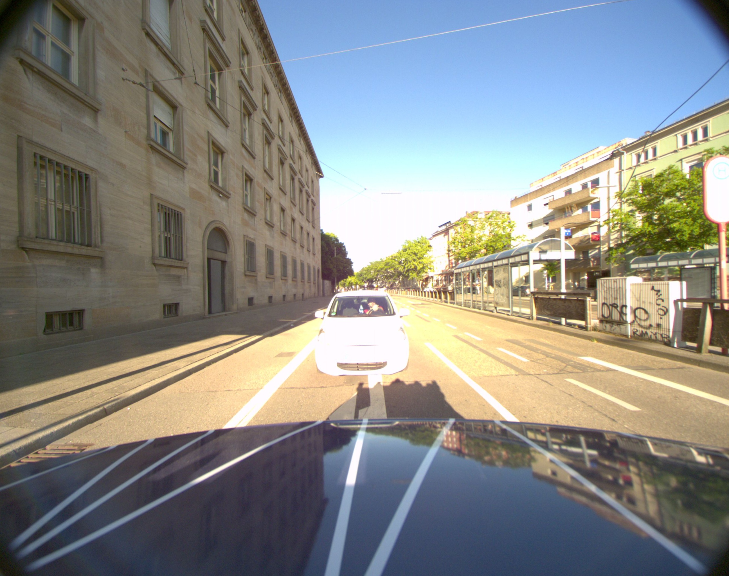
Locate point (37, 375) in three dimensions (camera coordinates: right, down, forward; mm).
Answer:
(-6145, 1575, 4792)

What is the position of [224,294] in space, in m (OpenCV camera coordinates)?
(-7.73, 0.20, 14.01)

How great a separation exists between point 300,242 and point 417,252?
4072 centimetres

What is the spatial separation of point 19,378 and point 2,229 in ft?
10.3

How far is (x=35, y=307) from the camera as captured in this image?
574 centimetres

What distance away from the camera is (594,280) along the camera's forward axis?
113 feet

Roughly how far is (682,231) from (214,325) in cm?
3082

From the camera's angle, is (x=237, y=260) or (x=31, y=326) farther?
(x=237, y=260)

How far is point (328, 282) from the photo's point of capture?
50.4m

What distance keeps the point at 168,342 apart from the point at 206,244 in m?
5.92

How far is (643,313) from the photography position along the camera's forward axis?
5.73 m

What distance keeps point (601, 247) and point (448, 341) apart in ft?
113

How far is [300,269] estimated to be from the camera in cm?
2831

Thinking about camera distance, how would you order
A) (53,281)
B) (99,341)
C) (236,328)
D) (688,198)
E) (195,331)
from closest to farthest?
(53,281)
(99,341)
(195,331)
(236,328)
(688,198)

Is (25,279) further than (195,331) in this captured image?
No

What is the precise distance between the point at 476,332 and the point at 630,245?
103 ft

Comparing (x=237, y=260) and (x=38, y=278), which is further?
(x=237, y=260)

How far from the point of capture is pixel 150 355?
6.18 meters

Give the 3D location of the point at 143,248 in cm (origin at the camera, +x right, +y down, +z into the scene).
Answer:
(-744, -141, 857)

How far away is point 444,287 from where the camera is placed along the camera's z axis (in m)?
65.1

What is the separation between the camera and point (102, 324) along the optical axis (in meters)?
7.20

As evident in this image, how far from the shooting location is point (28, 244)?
5.58 meters

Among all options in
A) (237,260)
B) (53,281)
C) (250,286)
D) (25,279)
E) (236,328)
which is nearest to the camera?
(25,279)
